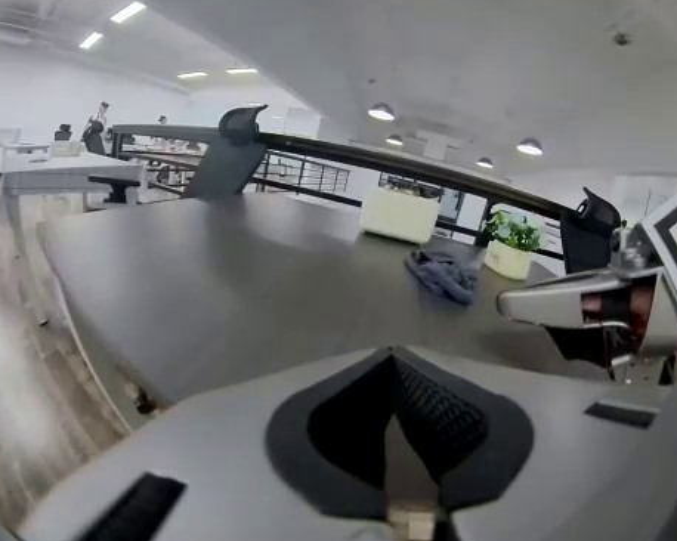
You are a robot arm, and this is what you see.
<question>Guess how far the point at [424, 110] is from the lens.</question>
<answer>around 362.1 cm</answer>
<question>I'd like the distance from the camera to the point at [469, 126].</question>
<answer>around 360.5 cm</answer>
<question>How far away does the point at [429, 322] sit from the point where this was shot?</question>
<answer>around 26.4 cm</answer>
